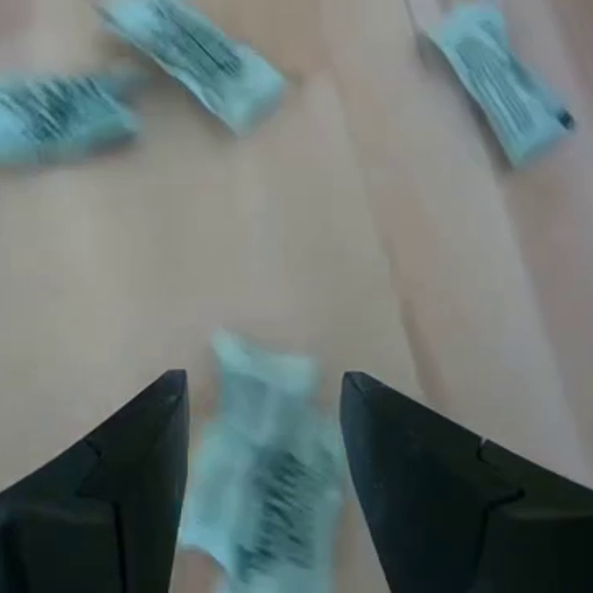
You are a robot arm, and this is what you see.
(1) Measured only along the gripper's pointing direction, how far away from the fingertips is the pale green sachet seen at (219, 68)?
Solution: 8.1cm
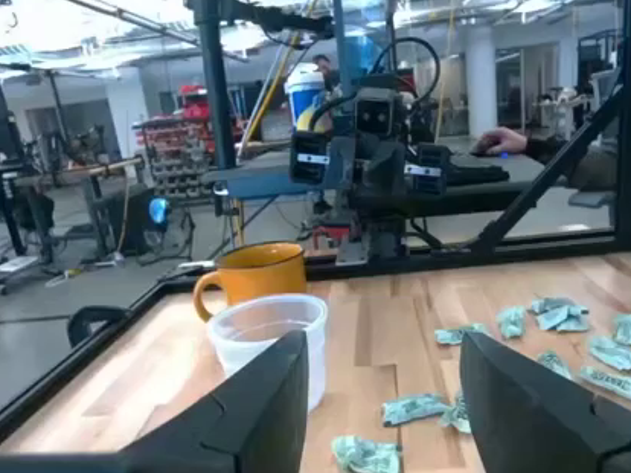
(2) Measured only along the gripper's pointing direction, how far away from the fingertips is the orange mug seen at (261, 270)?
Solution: 32.4cm
